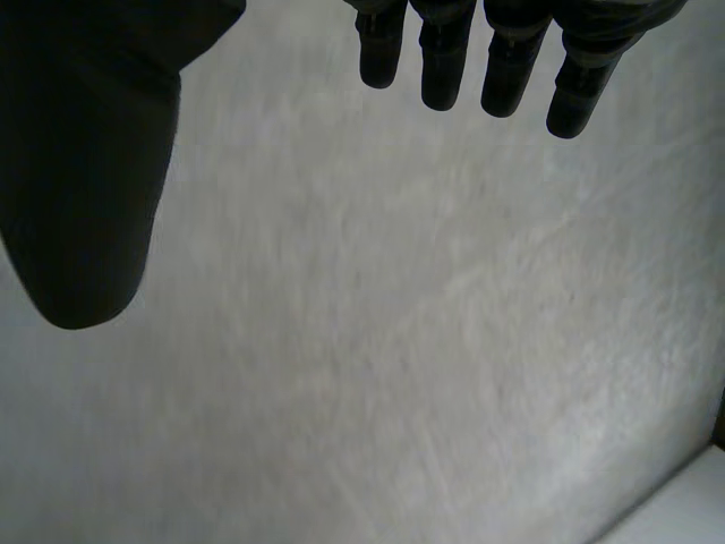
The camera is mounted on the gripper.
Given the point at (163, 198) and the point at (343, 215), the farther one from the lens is the point at (343, 215).
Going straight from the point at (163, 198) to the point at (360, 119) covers 285 millimeters.
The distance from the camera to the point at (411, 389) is 887 millimeters.
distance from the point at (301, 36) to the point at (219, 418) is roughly 575 millimeters
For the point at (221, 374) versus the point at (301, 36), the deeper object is the point at (221, 374).
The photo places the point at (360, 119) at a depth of 629 millimeters.
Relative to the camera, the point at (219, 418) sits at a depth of 714 millimeters.
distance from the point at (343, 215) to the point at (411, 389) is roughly 404 millimeters
